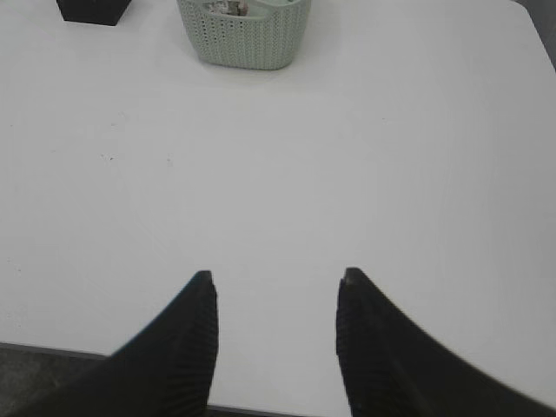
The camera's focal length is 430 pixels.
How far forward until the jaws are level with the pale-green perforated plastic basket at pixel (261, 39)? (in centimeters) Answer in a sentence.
The remaining forward travel before the fingers are even with the pale-green perforated plastic basket at pixel (261, 39) is 40.6 centimeters.

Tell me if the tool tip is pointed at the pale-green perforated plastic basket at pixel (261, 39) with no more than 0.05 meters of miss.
Yes

